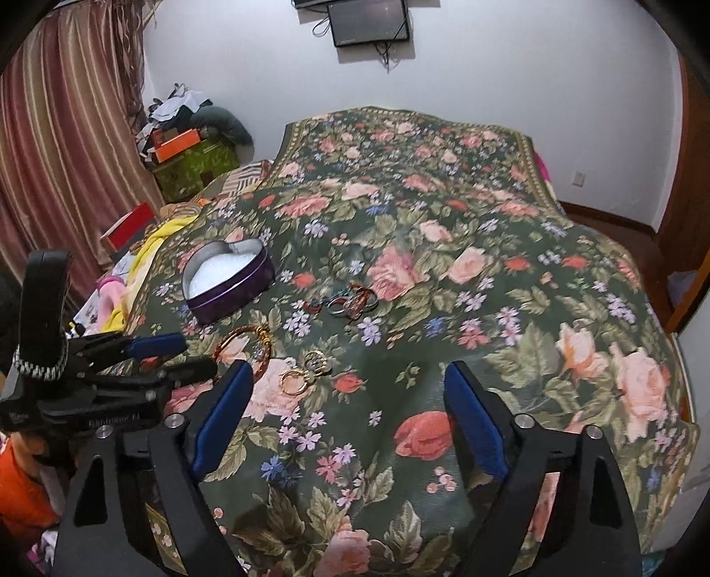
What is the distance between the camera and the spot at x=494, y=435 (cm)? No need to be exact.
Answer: 6 centimetres
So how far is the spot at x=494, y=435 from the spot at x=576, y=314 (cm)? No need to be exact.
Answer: 11 centimetres
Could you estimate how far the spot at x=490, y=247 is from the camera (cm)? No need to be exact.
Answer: 20 centimetres
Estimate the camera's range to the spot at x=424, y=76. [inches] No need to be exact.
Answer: 42 inches
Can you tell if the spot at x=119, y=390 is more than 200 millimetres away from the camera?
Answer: nope
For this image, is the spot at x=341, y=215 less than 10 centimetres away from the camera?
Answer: nope
